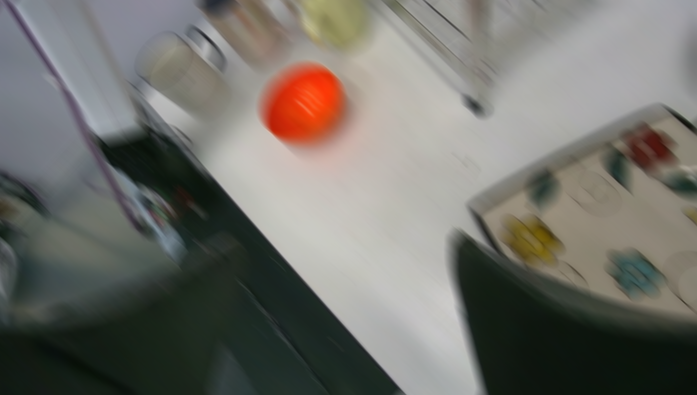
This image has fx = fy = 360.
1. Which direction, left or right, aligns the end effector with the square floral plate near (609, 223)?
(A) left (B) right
(B)
